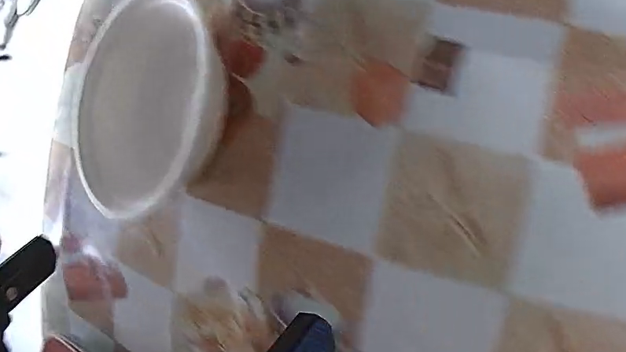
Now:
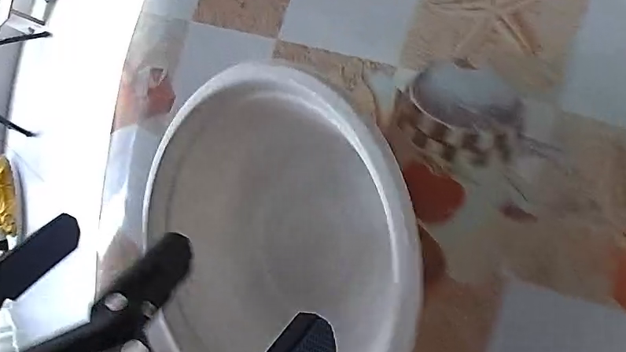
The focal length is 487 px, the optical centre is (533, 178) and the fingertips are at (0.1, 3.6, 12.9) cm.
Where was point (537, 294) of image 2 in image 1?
[306, 115]
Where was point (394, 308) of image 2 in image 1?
[198, 112]
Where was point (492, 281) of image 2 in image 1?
[280, 110]
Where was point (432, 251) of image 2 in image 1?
[244, 94]
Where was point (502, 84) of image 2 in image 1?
out of view
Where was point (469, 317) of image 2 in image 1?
[267, 140]
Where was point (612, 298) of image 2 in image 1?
[353, 110]
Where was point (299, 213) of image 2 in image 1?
[165, 79]
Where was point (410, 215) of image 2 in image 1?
[216, 57]
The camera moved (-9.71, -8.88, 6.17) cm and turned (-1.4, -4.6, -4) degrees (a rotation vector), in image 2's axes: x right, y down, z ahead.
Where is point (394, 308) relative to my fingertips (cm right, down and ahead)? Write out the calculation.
Same point in image 1: (198, 112)
Lens distortion: too large to triangulate
Depth ≈ 13.5 cm
Right of the camera ≈ -4.1 cm
Down from the camera ≈ 3.8 cm
Offset = (right, down, depth) - fingertips = (-4.1, 3.8, 13.5) - (0.1, 3.6, 12.9) = (-4.2, 0.2, 0.6) cm
Would closing now pinch that exact spot? maybe
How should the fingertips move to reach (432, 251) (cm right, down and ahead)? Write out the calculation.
Same point in image 1: (244, 94)
Lens distortion: too large to triangulate
Depth ≈ 18.1 cm
Right of the camera = (x - centre x) · depth / focal length = (432 - 533) · 18.1 / 487 = -3.8 cm
Down from the camera = (y - centre y) · depth / focal length = (251 - 178) · 18.1 / 487 = 2.7 cm
Offset = (right, down, depth) - fingertips = (-3.8, 2.7, 18.1) - (0.1, 3.6, 12.9) = (-3.9, -0.9, 5.2) cm
Would closing now pinch that exact spot? no
